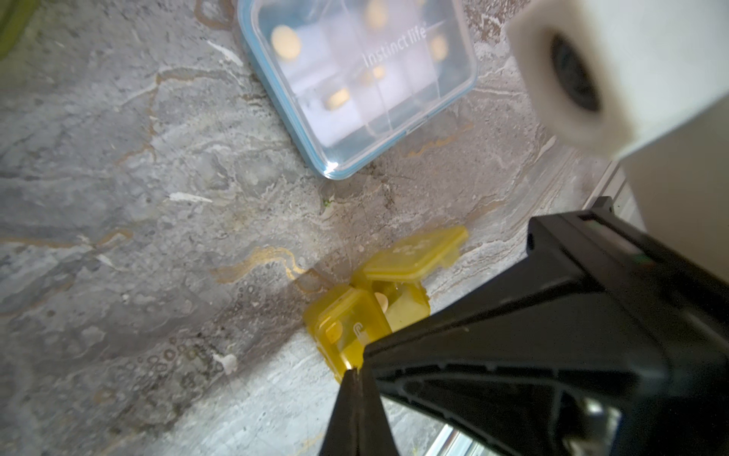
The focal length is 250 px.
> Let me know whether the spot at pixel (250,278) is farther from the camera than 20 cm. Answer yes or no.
No.
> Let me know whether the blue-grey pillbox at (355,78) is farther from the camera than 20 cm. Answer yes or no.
No.
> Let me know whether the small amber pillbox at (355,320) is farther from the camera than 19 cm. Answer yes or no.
No.
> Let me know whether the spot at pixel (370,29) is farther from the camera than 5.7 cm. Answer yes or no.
Yes.
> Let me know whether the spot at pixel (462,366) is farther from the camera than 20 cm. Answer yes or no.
No.
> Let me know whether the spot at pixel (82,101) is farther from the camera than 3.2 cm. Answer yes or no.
Yes.
